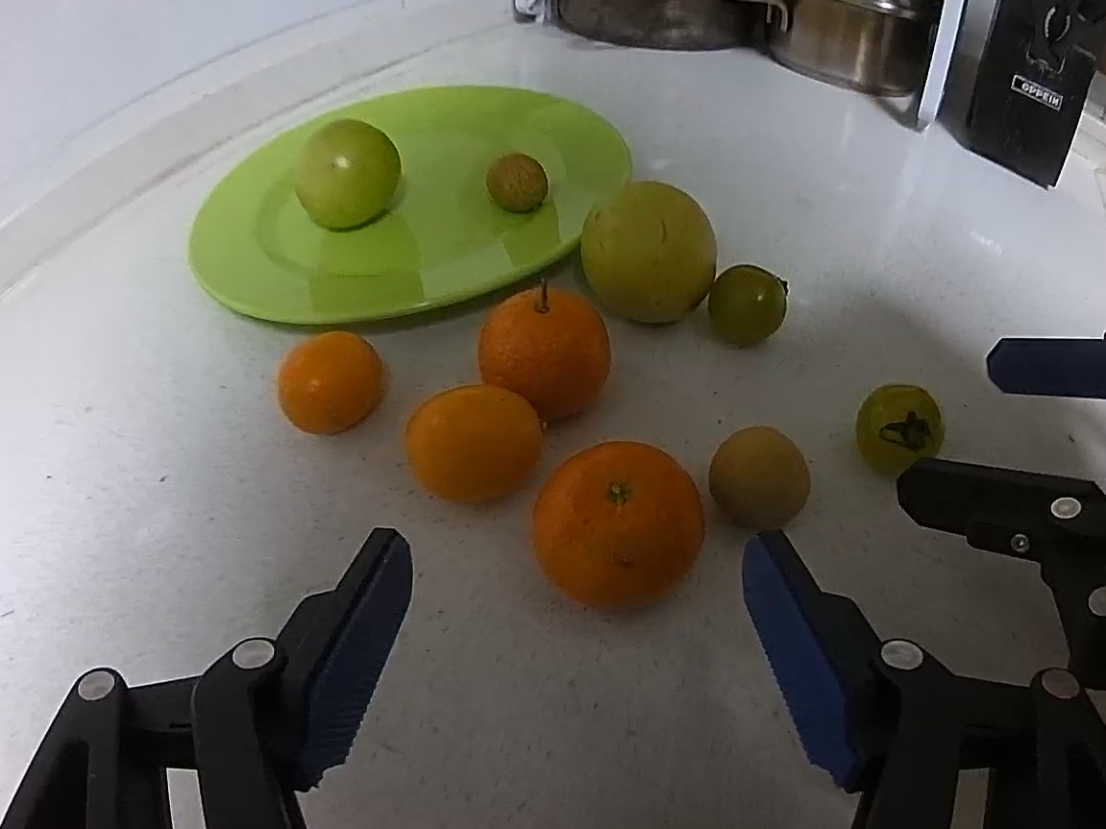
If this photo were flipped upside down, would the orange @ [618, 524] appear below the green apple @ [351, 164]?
No
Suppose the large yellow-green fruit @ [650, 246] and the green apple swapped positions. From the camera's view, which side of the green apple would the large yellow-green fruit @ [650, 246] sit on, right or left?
Left
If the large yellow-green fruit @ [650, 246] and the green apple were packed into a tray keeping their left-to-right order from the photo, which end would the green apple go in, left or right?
Left
